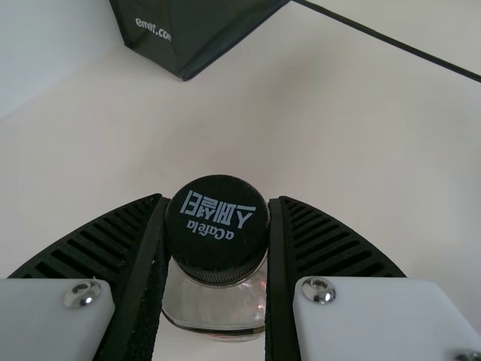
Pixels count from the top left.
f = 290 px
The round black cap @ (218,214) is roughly 1.5 inches across.
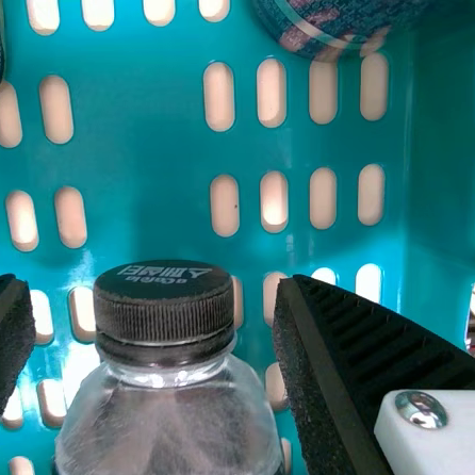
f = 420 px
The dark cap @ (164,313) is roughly 1.4 inches across.
